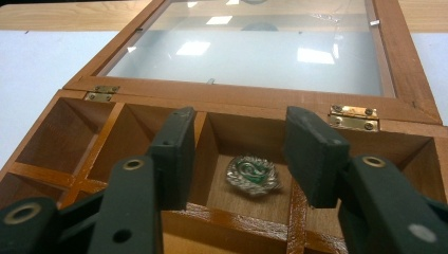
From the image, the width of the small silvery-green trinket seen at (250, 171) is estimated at 0.026 meters.
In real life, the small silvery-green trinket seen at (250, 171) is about 0.039 meters long.
